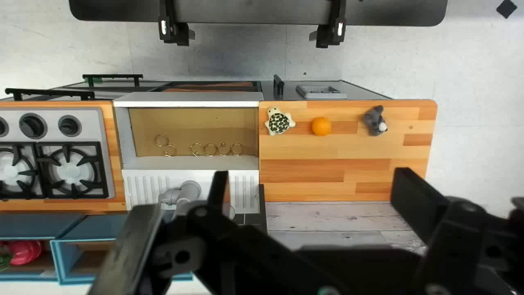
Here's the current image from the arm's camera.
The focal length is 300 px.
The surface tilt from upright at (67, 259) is 5°.
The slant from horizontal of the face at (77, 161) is 2°.
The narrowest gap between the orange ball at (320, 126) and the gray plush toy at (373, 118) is 75 mm.
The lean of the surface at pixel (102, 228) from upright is 4°.
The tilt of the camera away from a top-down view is 19°.
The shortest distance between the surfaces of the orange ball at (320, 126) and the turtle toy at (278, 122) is 37 mm.
